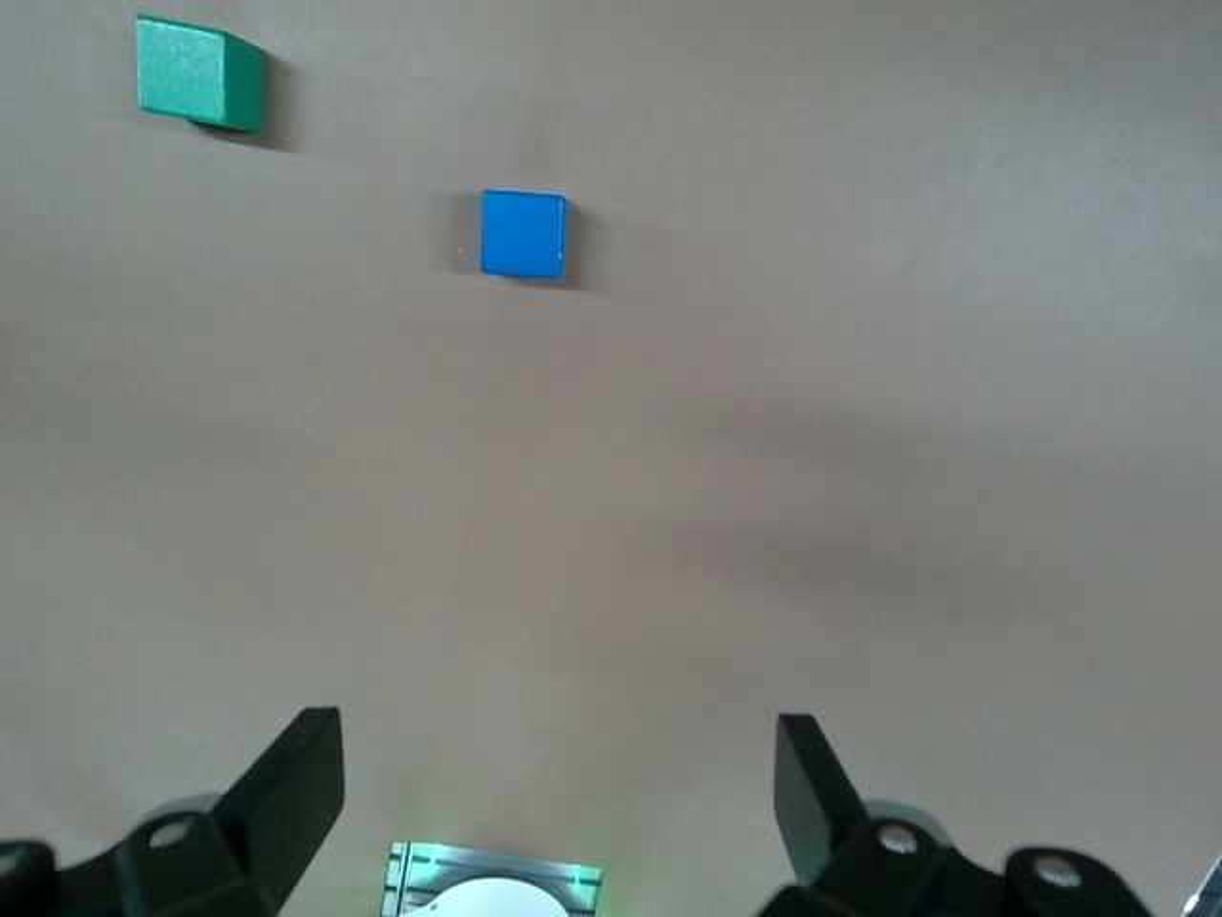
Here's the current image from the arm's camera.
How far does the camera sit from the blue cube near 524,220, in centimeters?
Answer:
44.6
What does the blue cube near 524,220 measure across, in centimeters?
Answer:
5.0
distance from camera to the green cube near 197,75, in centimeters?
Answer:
41.4
